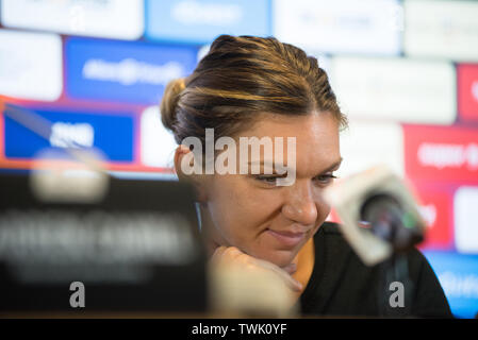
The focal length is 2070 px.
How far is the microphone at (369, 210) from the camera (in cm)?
182.4
